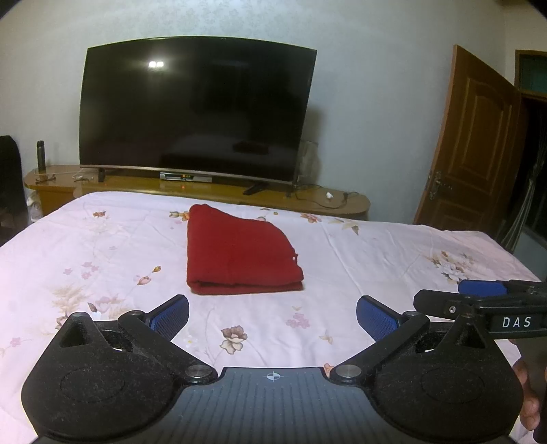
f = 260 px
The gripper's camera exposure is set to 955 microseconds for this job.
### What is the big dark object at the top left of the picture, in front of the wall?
A television

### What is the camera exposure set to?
955 microseconds

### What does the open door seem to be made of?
Wood

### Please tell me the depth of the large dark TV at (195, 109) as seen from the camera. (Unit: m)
1.016 m

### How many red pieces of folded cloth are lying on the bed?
One

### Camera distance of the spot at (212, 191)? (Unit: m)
1.127 m

